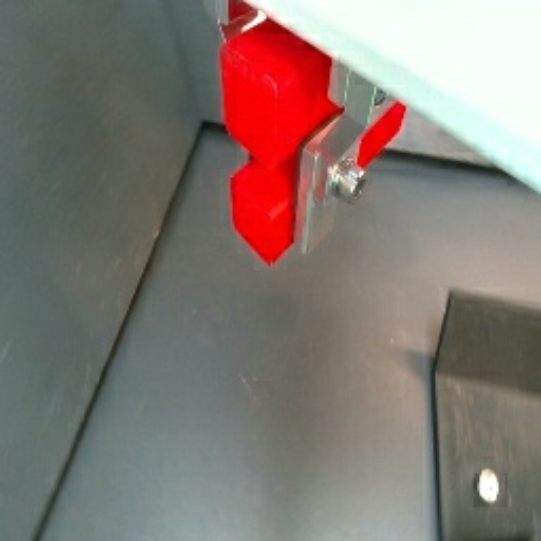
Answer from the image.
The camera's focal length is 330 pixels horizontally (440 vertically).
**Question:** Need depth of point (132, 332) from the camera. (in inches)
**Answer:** 9.1 in

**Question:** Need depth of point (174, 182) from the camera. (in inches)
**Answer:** 10.9 in

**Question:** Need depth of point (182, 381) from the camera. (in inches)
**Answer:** 8.4 in

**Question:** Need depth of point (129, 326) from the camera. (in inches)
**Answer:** 9.2 in

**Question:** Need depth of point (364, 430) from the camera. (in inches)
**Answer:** 7.8 in

